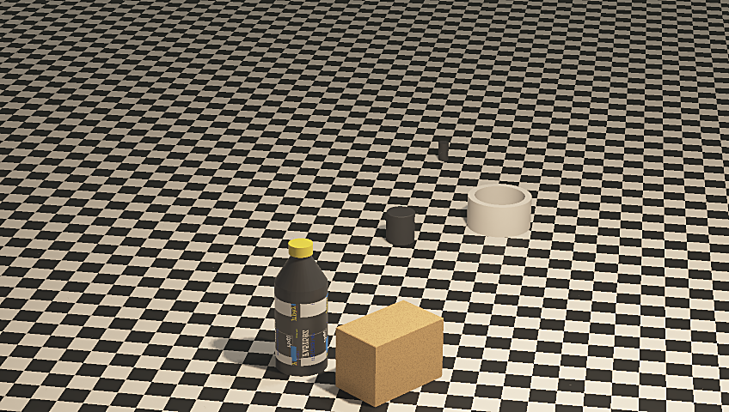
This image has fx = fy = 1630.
Do you think the box at pixel x=389, y=353 or the cylinder at pixel x=400, y=226 is closer to the camera? Tell me briefly. The box is closer.
Work out how far the spot at pixel x=391, y=130 is from the bottle at pixel x=301, y=313. [m] Tell me briefly. Close to 0.9 meters.
Of the spot at pixel x=468, y=215 and the spot at pixel x=302, y=340, which is a longer way from the camera? Tell me briefly. The spot at pixel x=468, y=215, I'd say.
Is the separation between the bottle at pixel x=301, y=313 and the camera under 1.1 meters? No
Estimate depth: the spot at pixel x=400, y=230. [m] Tell me briefly. Looks like 2.4 meters.
What's the depth of the spot at pixel x=400, y=371 in this frame, in m? Tell me briefly. Roughly 2.0 meters.
Which is the more distant of the spot at pixel x=508, y=307 and the spot at pixel x=391, y=130? Tell me briefly. The spot at pixel x=391, y=130 is farther.
What is the depth value of the spot at pixel x=382, y=154, in m? Tell me briefly. It's about 2.7 meters away.
